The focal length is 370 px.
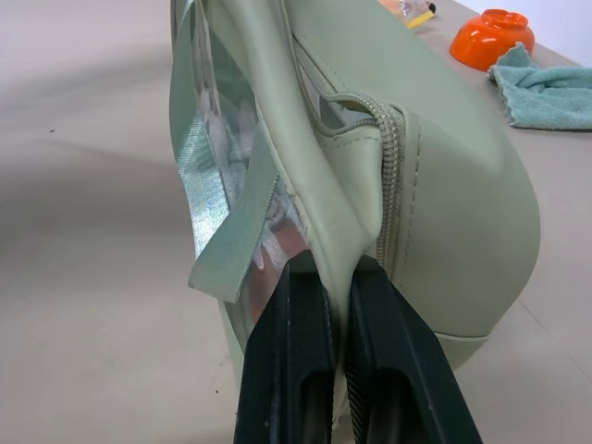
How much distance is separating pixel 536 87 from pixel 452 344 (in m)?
0.435

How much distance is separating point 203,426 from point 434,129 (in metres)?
0.165

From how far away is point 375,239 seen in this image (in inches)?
3.39

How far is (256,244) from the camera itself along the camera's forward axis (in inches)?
5.01

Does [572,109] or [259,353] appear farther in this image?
[572,109]

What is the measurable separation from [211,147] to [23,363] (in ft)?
0.493

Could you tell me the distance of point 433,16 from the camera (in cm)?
59.6

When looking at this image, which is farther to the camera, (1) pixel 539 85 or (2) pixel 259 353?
(1) pixel 539 85

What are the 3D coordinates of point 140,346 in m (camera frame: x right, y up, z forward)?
(-0.082, -0.066, 0.196)

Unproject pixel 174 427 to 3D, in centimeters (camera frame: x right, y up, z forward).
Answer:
(-5.6, -9.7, 17.1)

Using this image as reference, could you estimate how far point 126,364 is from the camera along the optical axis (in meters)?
0.189

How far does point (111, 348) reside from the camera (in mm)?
195

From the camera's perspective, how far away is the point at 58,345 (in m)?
0.194

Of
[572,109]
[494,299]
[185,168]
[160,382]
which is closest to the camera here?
[494,299]

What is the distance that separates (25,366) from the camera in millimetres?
186

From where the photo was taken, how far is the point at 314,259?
3.20 inches

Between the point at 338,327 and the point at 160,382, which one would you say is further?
the point at 160,382

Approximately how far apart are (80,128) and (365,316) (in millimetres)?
345

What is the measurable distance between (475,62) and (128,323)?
511 millimetres

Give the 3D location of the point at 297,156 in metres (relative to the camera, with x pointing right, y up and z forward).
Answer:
(0.001, 0.015, 0.080)

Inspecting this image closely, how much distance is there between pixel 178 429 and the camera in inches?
6.73

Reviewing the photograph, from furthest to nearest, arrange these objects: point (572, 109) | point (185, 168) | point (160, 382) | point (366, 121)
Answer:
1. point (572, 109)
2. point (185, 168)
3. point (160, 382)
4. point (366, 121)

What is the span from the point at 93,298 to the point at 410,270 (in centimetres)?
18.8
